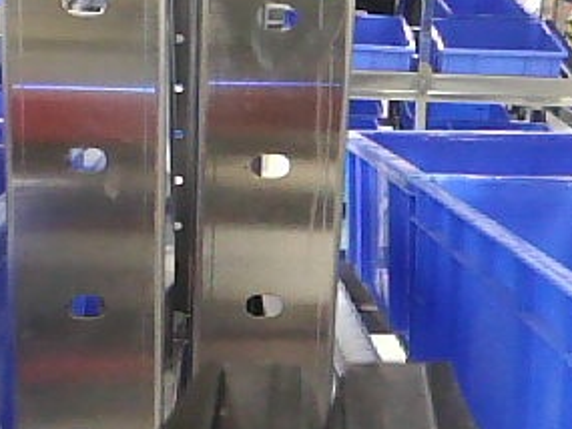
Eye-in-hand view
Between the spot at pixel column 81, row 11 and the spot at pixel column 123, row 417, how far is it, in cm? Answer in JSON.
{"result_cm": 13.3}
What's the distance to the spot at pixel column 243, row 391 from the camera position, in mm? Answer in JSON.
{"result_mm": 105}
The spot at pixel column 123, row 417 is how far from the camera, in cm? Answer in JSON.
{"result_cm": 32.7}
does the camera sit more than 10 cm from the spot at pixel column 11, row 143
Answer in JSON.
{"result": true}
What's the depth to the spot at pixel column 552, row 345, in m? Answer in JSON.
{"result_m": 0.353}
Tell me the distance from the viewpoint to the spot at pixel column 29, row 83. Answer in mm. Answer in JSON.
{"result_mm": 254}
